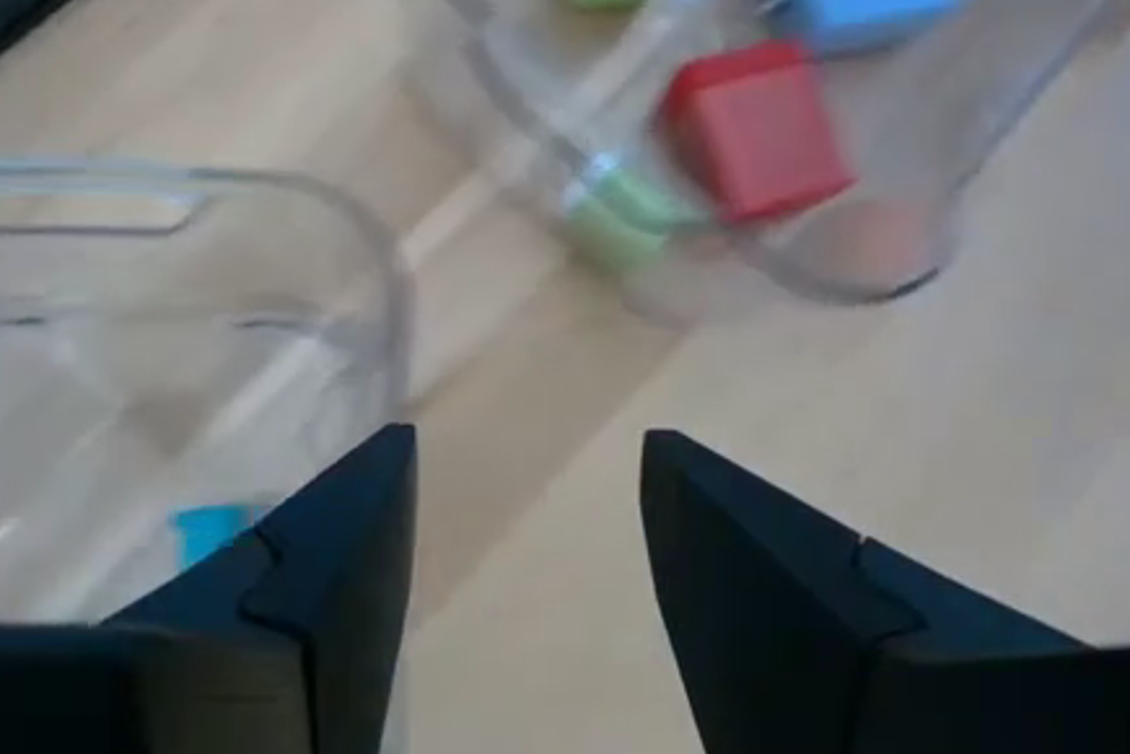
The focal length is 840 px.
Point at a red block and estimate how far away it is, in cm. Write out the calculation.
Location: (747, 117)
Edges: (725, 55), (781, 216)
Span in pixels = √((781 - 725)² + (216 - 55)²) = 170 px
Real span ≈ 5.9 cm
Distance from the camera = focal length · real span / span in pixels = 840 · 5.9 / 170 = 29.2 cm
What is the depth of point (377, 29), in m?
0.31
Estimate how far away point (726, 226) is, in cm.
29.4
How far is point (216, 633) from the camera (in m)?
0.06
